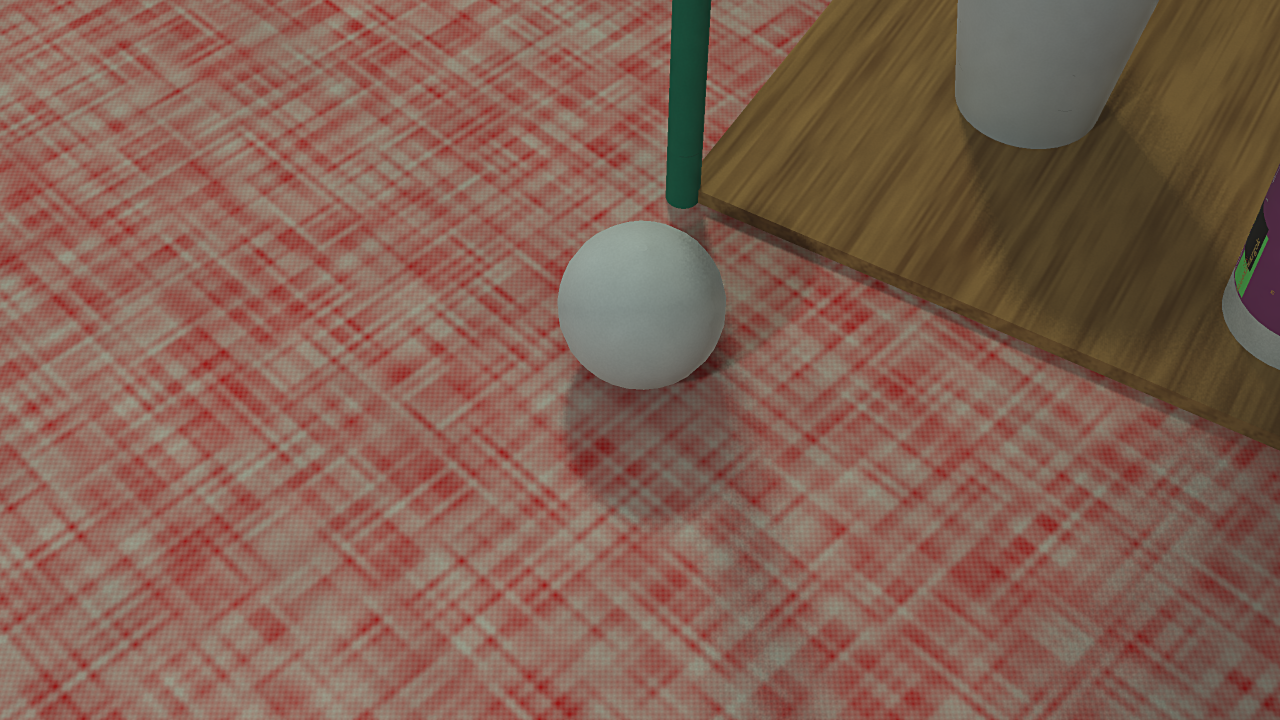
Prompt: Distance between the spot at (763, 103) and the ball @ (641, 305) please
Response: 6.2 inches

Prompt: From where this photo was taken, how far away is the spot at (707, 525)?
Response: 20.9 inches

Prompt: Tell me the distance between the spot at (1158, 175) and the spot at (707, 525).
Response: 9.2 inches

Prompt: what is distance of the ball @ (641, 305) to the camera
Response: 20.6 inches

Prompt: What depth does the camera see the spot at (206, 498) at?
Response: 21.1 inches

